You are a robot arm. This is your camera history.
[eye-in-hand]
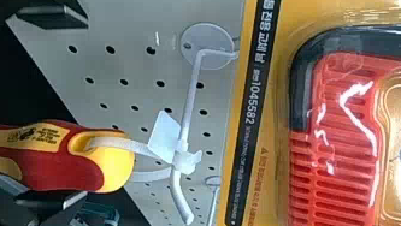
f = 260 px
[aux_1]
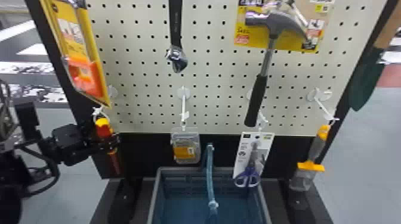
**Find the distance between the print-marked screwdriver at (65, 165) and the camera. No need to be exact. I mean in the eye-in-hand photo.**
Approx. 0.11 metres.

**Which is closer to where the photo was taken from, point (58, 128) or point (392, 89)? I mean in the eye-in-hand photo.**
Point (392, 89).

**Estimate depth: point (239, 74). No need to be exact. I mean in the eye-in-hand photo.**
Approx. 0.10 metres.

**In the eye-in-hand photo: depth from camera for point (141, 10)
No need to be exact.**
Approx. 0.15 metres.

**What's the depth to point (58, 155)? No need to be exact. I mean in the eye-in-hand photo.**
Approx. 0.11 metres.

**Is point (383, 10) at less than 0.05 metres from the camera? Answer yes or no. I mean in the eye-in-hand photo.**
No.

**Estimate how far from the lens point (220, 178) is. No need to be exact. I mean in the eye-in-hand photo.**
Approx. 0.29 metres.

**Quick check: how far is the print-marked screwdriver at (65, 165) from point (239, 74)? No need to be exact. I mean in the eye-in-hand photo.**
Approx. 0.08 metres.

